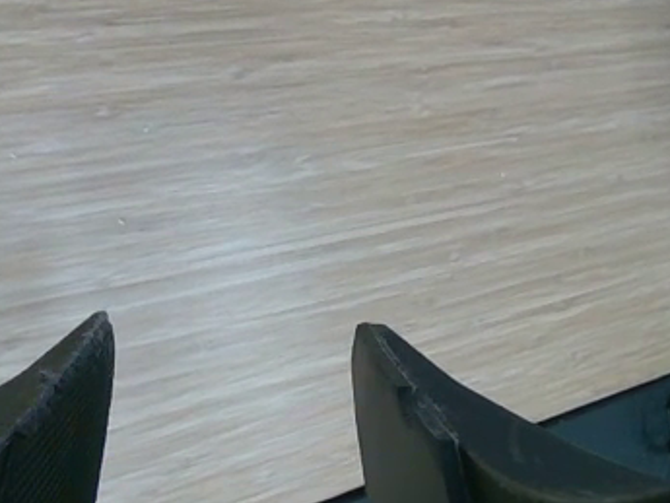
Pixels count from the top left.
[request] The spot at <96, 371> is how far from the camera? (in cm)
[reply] ~12.3 cm.
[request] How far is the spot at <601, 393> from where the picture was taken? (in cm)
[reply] ~48.9 cm.
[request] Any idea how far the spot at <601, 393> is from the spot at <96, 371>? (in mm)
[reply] ~424 mm.
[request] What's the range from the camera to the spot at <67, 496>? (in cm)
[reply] ~10.3 cm.
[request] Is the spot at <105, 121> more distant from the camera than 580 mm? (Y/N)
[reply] N.
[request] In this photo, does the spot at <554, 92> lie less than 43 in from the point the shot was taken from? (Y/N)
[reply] Y.
